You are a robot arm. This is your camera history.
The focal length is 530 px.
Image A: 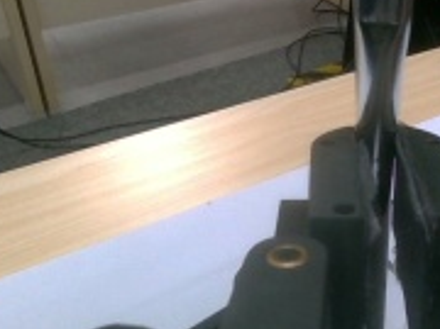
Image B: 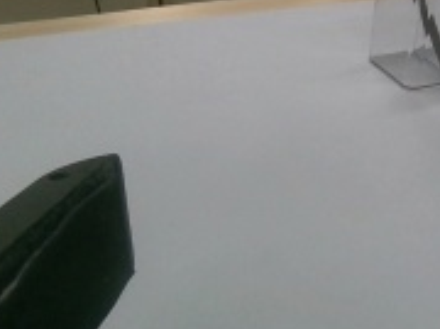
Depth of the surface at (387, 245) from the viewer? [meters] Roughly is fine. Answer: Approximately 0.24 meters
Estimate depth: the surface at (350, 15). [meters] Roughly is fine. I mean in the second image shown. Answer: Approximately 0.47 meters
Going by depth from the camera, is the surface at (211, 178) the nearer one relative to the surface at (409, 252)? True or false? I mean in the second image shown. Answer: False
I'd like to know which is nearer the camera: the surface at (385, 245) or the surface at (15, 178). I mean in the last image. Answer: The surface at (385, 245)
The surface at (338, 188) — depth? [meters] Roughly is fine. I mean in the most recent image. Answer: Approximately 0.27 meters
